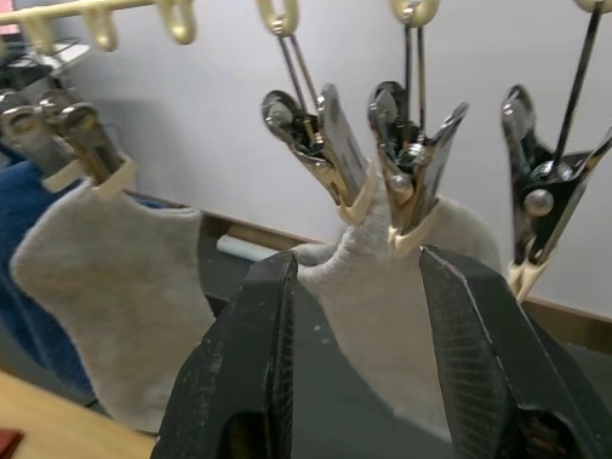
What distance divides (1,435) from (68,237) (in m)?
0.191

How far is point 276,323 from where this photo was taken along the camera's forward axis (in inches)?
2.88

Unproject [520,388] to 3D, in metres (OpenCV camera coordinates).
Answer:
(0.028, 0.020, 0.061)

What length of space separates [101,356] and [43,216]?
9.3cm

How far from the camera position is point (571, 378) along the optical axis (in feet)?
0.211

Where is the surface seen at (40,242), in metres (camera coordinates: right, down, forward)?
(-0.121, 0.006, 0.220)

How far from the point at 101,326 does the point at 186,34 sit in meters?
0.160

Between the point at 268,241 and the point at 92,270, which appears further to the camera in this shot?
the point at 268,241

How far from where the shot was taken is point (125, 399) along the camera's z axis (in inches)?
11.48

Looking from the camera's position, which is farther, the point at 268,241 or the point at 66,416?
the point at 268,241

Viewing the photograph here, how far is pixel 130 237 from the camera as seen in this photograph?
0.800ft

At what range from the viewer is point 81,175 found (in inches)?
8.56

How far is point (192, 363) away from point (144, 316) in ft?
0.716

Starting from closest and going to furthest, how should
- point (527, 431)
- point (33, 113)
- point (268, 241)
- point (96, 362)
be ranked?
point (527, 431), point (33, 113), point (96, 362), point (268, 241)

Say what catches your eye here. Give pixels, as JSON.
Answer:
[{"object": "grey sock", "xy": [383, 287]}]

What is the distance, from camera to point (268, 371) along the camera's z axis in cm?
6.5

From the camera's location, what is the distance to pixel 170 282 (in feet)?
0.895

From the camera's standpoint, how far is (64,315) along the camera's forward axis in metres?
0.249
